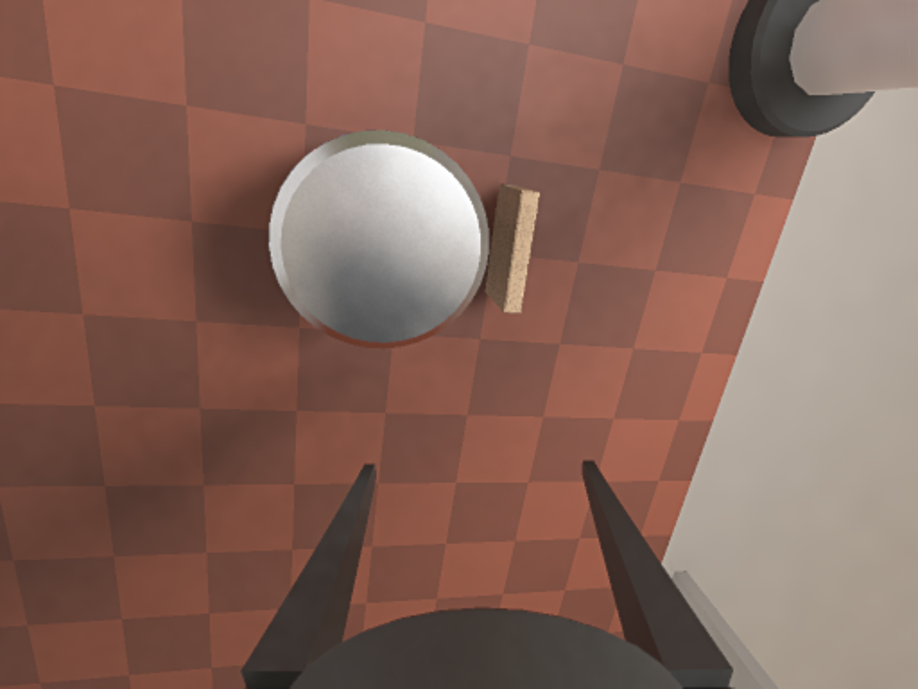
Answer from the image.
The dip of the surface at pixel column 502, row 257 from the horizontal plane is 89°.
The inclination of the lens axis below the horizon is 65°.
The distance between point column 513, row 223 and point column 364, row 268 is 107 millimetres.
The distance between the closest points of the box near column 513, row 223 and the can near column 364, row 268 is 32 millimetres.
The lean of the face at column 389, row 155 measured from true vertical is 89°.
